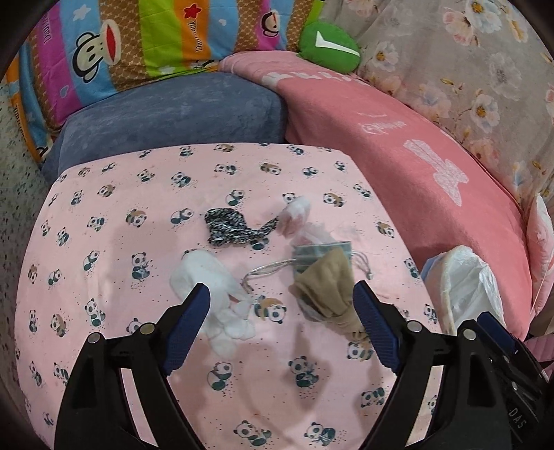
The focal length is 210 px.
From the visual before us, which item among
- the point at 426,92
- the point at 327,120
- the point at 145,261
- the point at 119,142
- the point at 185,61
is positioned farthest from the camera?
the point at 426,92

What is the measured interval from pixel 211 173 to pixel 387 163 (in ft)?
1.229

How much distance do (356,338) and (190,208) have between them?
257 mm

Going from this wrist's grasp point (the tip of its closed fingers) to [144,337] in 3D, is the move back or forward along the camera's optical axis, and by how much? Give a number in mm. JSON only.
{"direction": "back", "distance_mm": 67}

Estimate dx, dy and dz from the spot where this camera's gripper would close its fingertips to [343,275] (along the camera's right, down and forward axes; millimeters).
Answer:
(58, 10, 60)

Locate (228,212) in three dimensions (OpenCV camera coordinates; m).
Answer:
(-0.064, -0.018, 0.248)

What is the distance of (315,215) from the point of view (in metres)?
0.304

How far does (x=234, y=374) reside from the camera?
6.57 inches

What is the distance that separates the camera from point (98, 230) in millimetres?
217

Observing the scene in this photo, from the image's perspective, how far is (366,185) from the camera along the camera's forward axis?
1.253 feet

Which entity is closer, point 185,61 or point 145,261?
point 145,261

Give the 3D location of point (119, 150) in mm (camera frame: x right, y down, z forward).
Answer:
(-359, -169, 346)

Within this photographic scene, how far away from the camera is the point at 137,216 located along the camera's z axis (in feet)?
0.799

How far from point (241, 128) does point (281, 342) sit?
0.573m

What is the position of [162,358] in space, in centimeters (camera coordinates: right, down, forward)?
(-4.4, 4.8, 5.9)

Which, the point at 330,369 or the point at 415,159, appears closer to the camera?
the point at 330,369

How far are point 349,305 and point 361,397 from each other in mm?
117

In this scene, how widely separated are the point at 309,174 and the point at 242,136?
34.6 centimetres

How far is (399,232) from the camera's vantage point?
466mm

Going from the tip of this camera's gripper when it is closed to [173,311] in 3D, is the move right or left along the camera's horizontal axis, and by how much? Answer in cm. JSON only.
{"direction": "left", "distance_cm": 4.9}

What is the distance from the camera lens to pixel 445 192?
1.221 feet

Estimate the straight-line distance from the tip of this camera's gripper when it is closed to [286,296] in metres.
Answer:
0.105

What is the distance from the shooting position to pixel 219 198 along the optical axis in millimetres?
286

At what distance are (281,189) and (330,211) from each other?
8.0cm

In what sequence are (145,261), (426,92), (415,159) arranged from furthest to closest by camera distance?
(426,92), (415,159), (145,261)

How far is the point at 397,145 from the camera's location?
43.1cm

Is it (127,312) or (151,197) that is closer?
(127,312)
